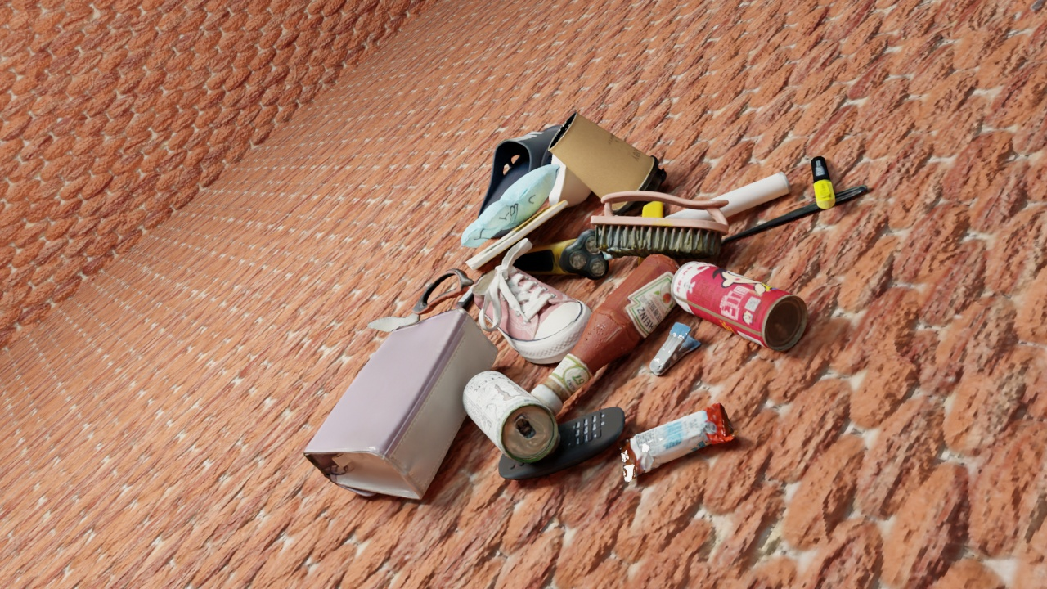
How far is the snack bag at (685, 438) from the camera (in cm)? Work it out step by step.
Edges: (622, 462), (728, 418)
Actual size across the line of sight ≈ 9.8 cm
Size in the image = √((728 - 622)² + (462 - 418)²) = 115 px
Focal length ≈ 750 px
Depth = focal length · actual size / size in the image = 750 · 9.8 / 115 = 63.9 cm
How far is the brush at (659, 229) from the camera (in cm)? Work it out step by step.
Edges: (590, 222), (728, 227)
Actual size across the line of sight ≈ 15.2 cm
Size in the image = √((728 - 590)² + (227 - 222)²) = 138 px
Depth = focal length · actual size / size in the image = 750 · 15.2 / 138 = 82.6 cm
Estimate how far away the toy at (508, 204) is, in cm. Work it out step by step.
Edges: (471, 247), (558, 166)
Actual size across the line of sight ≈ 16.7 cm
Size in the image = √((558 - 471)² + (247 - 166)²) = 119 px
Depth = focal length · actual size / size in the image = 750 · 16.7 / 119 = 105.3 cm
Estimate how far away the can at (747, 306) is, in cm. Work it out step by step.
Edges: (673, 278), (804, 331)
Actual size across the line of sight ≈ 13.5 cm
Size in the image = √((804 - 673)² + (331 - 278)²) = 141 px
Depth = focal length · actual size / size in the image = 750 · 13.5 / 141 = 71.8 cm
